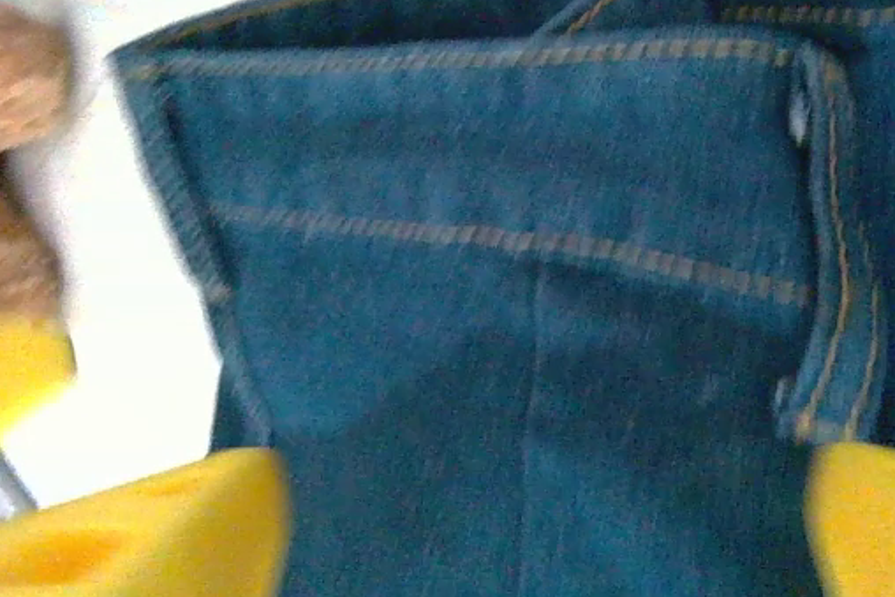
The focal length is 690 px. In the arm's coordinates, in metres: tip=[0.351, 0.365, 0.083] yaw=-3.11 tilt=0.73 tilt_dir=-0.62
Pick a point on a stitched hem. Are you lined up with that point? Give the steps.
Stitched hem: at (645, 259)
Going straight down, the gripper lands at: (658, 416)
Error right in the picture ~ -0.002 m
Error up in the picture ~ 0.027 m
Picture right, in the arm's axes = (cos(yaw), sin(yaw)) = (cos(-3.11), sin(-3.11)) = (-1.000, -0.032)
Picture up, in the arm's axes = (-sin(yaw), cos(yaw)) = (0.032, -1.000)
Move = error right * picture right + error up * picture up = -0.002 * (-1.000, -0.032) + 0.027 * (0.032, -1.000) = (0.003, -0.027) m
Goal = tip + move = (0.351, 0.365) + (0.003, -0.027) = (0.354, 0.338) m
Distance to move = sqrt(0.003**2 + (-0.027)**2) = 0.027 m
Lined up (within 0.02 m)? 0.027 >= 0.02, so no
